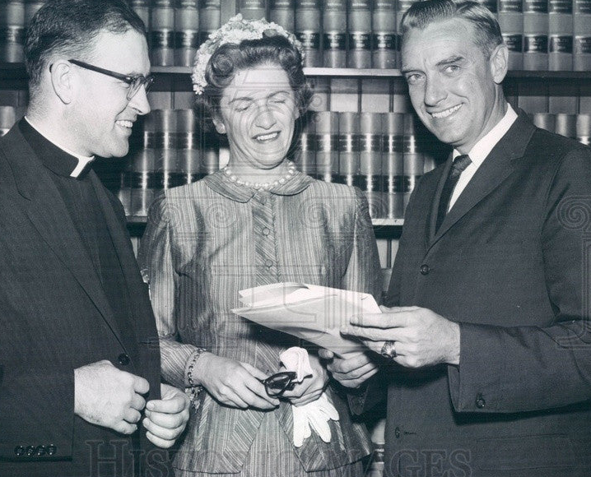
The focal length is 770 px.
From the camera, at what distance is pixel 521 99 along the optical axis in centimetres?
247

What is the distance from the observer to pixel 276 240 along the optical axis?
209cm

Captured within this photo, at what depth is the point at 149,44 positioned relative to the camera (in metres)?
2.29

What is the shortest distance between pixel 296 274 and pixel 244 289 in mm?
149

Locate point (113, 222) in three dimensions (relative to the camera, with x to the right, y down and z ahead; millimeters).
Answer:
(-494, -43, 2063)

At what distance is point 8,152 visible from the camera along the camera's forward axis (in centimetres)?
188

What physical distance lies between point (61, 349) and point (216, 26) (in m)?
1.07

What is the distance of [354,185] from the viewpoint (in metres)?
2.34

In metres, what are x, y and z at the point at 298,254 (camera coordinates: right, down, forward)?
(0.01, 0.04, 2.09)

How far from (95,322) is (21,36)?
936 mm

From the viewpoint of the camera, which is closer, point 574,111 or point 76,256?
point 76,256

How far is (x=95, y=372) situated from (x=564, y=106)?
5.42 ft

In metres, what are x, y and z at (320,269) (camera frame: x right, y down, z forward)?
(0.07, 0.08, 2.09)

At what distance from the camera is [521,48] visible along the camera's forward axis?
2.33 m

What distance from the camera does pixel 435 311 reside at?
1989mm

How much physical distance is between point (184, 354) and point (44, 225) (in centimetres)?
49

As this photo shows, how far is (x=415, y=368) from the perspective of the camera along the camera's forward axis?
203 centimetres

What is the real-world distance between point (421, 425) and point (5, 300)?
1097mm

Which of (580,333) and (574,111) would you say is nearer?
(580,333)

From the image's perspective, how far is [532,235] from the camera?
76.7 inches
